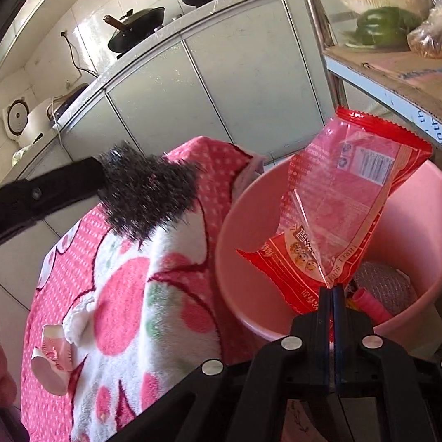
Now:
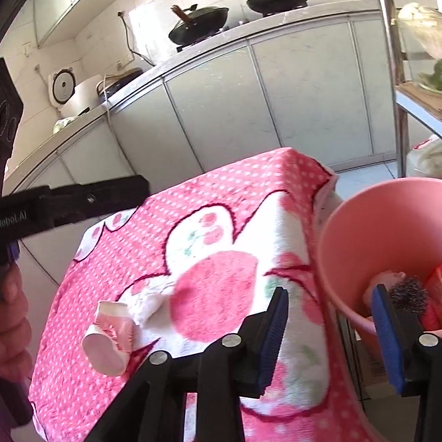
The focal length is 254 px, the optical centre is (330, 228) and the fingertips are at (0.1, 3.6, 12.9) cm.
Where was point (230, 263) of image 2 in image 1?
[134, 270]
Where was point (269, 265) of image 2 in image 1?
[152, 269]
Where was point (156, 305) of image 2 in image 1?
[82, 322]
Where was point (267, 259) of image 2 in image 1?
[152, 263]
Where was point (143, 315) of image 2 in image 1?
[72, 333]
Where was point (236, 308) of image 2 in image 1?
[133, 319]
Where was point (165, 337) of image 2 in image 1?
[90, 353]
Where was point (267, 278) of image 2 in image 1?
[149, 285]
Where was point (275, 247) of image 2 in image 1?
[162, 248]
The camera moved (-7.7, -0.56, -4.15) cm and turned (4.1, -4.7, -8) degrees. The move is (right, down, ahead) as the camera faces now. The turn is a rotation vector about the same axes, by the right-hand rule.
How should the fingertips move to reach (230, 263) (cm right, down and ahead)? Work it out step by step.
Match in image 1: (134, 270)
Lens distortion: too large to triangulate
Depth ~ 24.4 cm
Right of the camera ~ -10.2 cm
Down from the camera ~ 3.6 cm
From the fingertips = (right, down, depth) - fingertips = (-10.2, 3.6, 24.4) - (0.1, 3.6, 12.9) = (-10.3, 0.0, 11.5) cm
Would the fingertips close on that exact spot? no
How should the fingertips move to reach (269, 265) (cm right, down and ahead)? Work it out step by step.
Match in image 1: (152, 269)
Lens distortion: too large to triangulate
Depth ~ 21.2 cm
Right of the camera ~ -5.2 cm
Down from the camera ~ 3.2 cm
From the fingertips = (right, down, depth) - fingertips = (-5.2, 3.2, 21.2) - (0.1, 3.6, 12.9) = (-5.3, -0.4, 8.3) cm
Would the fingertips close on that exact spot? no
